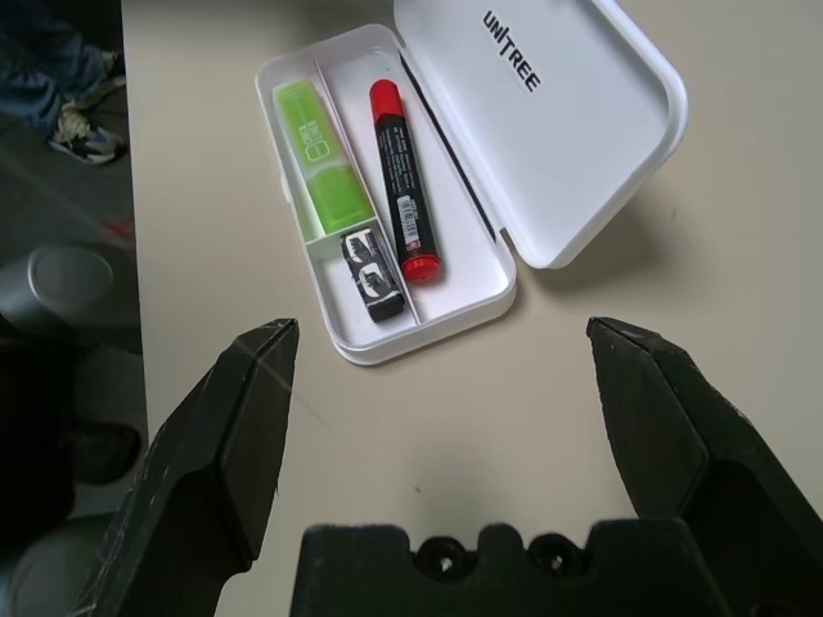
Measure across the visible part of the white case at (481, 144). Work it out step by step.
True span ≈ 16.9 cm
Opposite edges: (294, 217), (674, 70)
Apparent span = √((674 - 294)² + (217 - 70)²) = 407 px
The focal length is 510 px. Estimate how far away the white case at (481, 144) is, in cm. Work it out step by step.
Depth = focal length · true span / apparent span = 510 · 16.9 / 407 = 21.2 cm
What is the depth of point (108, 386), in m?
1.057
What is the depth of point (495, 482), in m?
0.195
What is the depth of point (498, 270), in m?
0.229
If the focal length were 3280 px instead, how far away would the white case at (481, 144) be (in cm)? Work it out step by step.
Depth = focal length · true span / apparent span = 3280 · 16.9 / 407 = 136.2 cm
